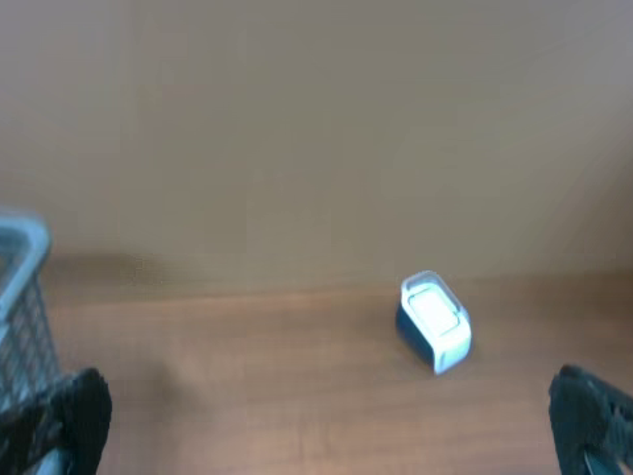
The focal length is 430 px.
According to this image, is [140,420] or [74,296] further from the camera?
[74,296]

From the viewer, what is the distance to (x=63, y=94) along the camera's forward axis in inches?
22.57

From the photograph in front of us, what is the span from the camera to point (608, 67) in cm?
64.5

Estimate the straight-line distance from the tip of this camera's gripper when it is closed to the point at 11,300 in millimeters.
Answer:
399

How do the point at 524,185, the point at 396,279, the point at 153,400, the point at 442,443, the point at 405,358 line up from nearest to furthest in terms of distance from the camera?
the point at 442,443
the point at 153,400
the point at 405,358
the point at 524,185
the point at 396,279

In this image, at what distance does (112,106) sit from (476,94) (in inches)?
20.73

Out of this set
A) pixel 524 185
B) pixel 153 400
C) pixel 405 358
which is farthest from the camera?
pixel 524 185

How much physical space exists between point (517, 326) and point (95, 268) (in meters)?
0.750

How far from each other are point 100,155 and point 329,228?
0.372 meters

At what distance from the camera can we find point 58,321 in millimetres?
730

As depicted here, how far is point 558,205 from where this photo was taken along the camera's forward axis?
788 mm

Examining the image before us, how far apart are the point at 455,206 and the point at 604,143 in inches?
10.91

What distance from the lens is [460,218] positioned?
2.544 ft

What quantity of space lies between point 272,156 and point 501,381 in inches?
19.84

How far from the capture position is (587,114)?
0.686m

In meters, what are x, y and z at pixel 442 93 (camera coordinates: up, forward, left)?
(0.217, 0.636, -0.190)

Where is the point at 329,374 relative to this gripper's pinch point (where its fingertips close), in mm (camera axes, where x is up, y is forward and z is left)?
(-179, 570, -18)

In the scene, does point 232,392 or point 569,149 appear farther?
point 569,149

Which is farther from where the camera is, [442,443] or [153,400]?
[153,400]

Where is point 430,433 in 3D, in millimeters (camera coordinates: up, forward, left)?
(-273, 588, -159)

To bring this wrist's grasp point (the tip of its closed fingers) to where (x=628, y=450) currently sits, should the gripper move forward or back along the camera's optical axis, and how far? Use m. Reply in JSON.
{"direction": "back", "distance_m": 0.028}

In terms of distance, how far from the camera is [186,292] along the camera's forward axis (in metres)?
0.795

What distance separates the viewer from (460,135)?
680 millimetres

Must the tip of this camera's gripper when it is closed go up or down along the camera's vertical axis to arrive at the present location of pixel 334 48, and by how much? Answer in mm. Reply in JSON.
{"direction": "up", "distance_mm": 292}

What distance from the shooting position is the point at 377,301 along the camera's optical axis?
0.802 meters

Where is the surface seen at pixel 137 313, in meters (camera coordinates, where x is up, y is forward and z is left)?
(-0.132, 0.752, 0.309)

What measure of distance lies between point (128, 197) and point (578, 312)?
32.64 inches
